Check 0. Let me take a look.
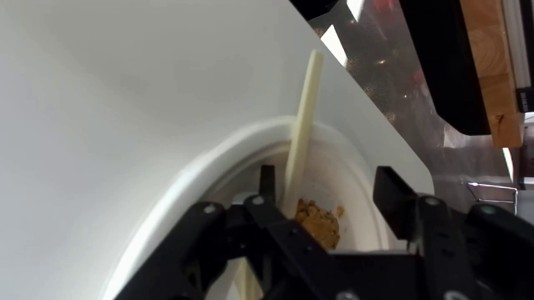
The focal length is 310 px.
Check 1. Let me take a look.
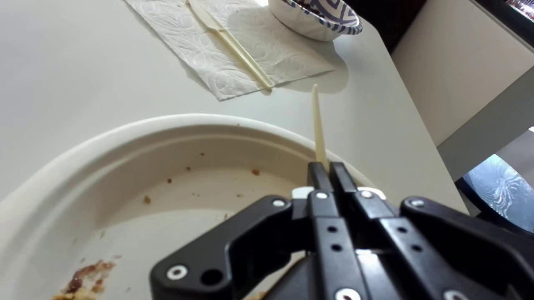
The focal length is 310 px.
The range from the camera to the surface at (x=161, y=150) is 6.4 in.
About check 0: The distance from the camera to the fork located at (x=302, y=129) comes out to 6.9 in.
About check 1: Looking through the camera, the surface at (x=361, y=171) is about 9.7 in away.
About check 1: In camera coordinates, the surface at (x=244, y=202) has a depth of 7.0 in.
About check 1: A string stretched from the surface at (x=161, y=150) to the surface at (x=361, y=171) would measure 6.1 in.
